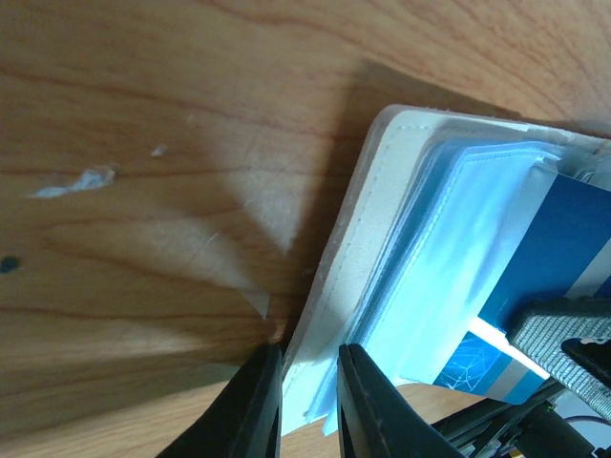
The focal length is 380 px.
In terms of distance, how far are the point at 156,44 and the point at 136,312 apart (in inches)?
1.76

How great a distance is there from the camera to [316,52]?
5.7 centimetres

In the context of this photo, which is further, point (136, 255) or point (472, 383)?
point (472, 383)

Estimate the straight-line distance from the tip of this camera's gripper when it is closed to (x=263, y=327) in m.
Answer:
0.02

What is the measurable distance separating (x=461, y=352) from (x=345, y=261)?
7.9 cm

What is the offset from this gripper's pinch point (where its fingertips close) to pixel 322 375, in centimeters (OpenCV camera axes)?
(0.4, 0.6, 1.1)

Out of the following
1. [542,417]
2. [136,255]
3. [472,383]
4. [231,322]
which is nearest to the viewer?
[136,255]

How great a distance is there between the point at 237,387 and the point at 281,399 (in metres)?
0.02

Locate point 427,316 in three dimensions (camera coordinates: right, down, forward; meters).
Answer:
(0.039, 0.027, 0.116)

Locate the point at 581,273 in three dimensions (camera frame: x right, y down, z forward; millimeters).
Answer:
(87, 14, 115)

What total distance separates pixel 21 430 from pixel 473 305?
12.3 cm

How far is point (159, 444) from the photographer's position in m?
0.09

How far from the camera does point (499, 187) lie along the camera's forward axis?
0.10 metres

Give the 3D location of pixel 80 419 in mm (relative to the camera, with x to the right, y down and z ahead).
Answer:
(-45, 38, 74)

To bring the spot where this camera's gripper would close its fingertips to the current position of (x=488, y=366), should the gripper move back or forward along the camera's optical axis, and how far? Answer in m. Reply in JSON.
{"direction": "forward", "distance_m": 0.040}

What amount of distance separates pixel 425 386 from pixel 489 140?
143mm

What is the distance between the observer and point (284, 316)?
0.09 meters

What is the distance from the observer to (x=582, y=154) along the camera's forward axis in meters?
0.12

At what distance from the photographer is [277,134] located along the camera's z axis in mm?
62

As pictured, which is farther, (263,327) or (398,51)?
(263,327)

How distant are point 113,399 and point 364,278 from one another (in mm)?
60

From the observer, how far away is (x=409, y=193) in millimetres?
82

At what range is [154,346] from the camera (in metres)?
0.07

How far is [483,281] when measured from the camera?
0.12m

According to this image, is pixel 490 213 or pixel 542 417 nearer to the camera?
pixel 490 213

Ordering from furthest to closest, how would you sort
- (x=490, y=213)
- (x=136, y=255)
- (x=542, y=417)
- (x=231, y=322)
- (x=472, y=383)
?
(x=542, y=417)
(x=472, y=383)
(x=490, y=213)
(x=231, y=322)
(x=136, y=255)

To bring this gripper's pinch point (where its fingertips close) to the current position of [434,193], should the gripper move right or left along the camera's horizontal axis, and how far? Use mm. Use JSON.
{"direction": "right", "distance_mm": 29}
